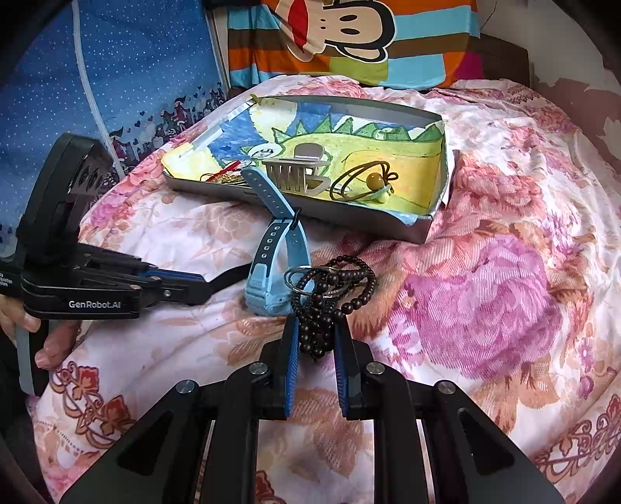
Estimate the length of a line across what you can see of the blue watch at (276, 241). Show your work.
Real span ≈ 9.0 cm
Opposite edges: (274, 185), (279, 315)
Span in pixels = √((279 - 274)² + (315 - 185)²) = 130 px
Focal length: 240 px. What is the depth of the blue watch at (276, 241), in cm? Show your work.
Depth = focal length · real span / span in pixels = 240 · 9.0 / 130 = 16.6 cm
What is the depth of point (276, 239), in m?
0.17
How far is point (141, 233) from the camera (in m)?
0.25
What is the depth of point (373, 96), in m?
0.63
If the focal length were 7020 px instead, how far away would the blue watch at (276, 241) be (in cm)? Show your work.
Depth = focal length · real span / span in pixels = 7020 · 9.0 / 130 = 486.0 cm
